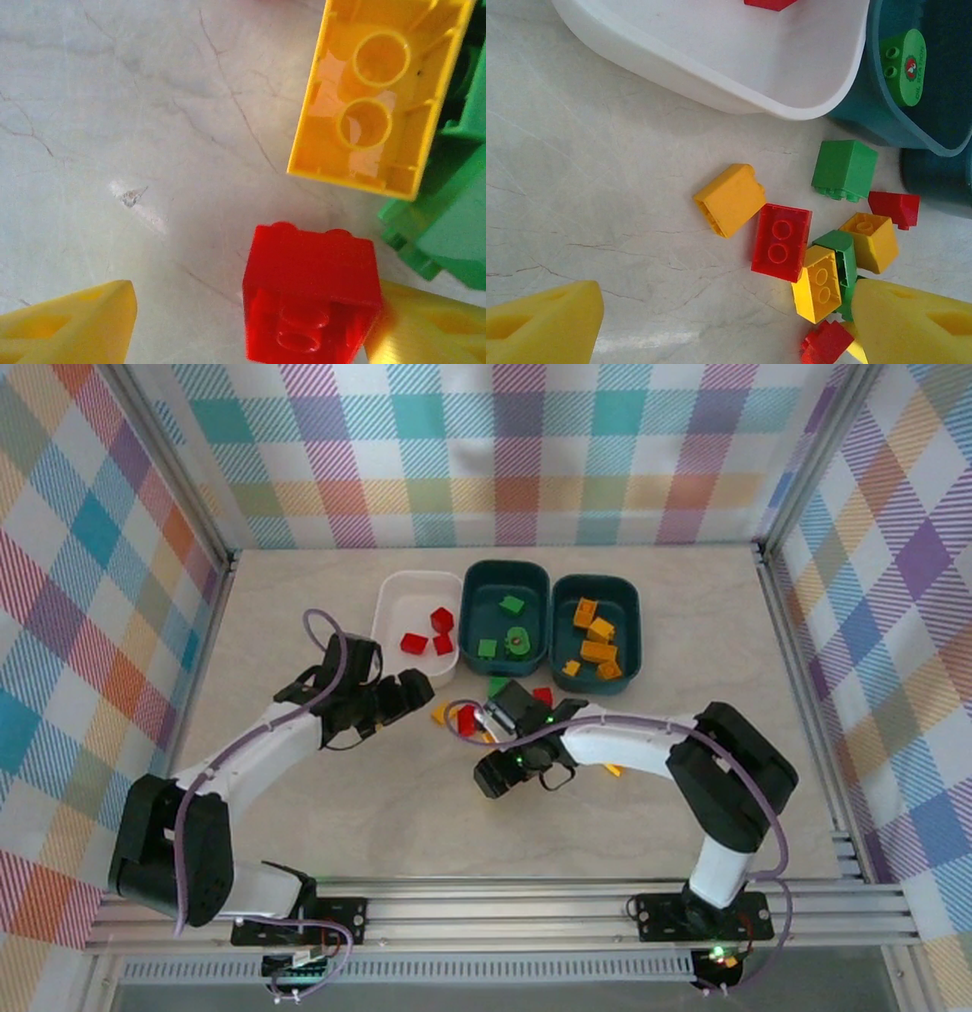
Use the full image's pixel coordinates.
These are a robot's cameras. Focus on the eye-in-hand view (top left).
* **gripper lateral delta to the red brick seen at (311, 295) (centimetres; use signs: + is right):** 1.5
